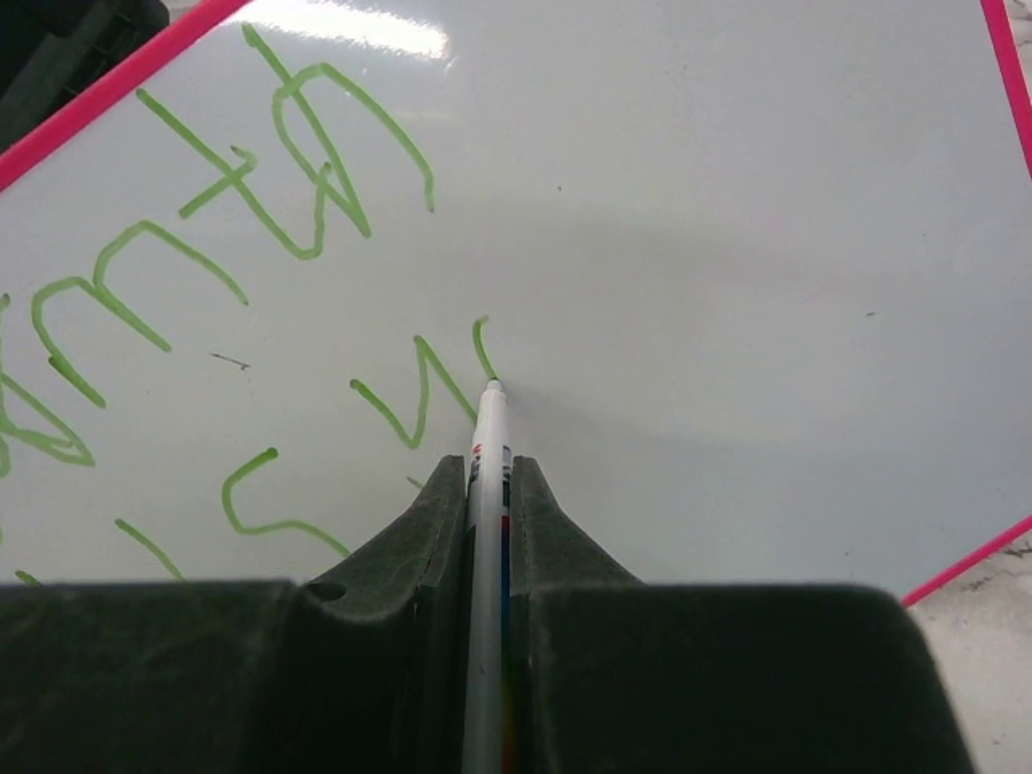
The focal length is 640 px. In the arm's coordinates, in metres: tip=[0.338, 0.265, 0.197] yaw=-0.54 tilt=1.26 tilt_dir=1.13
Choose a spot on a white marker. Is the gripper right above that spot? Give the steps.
White marker: at (492, 458)
Spot straight below the gripper: (494, 474)
Offset right in the picture ≈ 0.003 m
Offset up in the picture ≈ 0.002 m
Picture right, in the arm's axes = (cos(yaw), sin(yaw)) = (cos(-0.54), sin(-0.54)) = (0.858, -0.514)
Picture up, in the arm's axes = (-sin(yaw), cos(yaw)) = (0.514, 0.858)
Move = offset right * picture right + offset up * picture up = 0.003 * (0.858, -0.514) + 0.002 * (0.514, 0.858) = (0.004, 0.000) m
Target = tip + move = (0.338, 0.265) + (0.004, 0.000) = (0.342, 0.265) m
Length of the move = sqrt(0.004^2 + 0.000^2) = 0.004 m
Lined up (within 0.02 m)? 0.004 < 0.02, so yes
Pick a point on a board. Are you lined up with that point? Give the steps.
Board: at (726, 233)
Spot straight below the gripper: (494, 474)
Offset right in the picture ≈ 0.061 m
Offset up in the picture ≈ 0.071 m
Picture right, in the arm's axes = (cos(yaw), sin(yaw)) = (cos(-0.54), sin(-0.54)) = (0.858, -0.514)
Picture up, in the arm's axes = (-sin(yaw), cos(yaw)) = (0.514, 0.858)
Move = offset right * picture right + offset up * picture up = 0.061 * (0.858, -0.514) + 0.071 * (0.514, 0.858) = (0.089, 0.030) m
Target = tip + move = (0.338, 0.265) + (0.089, 0.030) = (0.427, 0.295) m
Length of the move = sqrt(0.089^2 + 0.030^2) = 0.094 m
Lined up (within 0.02 m)? 0.094 >= 0.02, so no
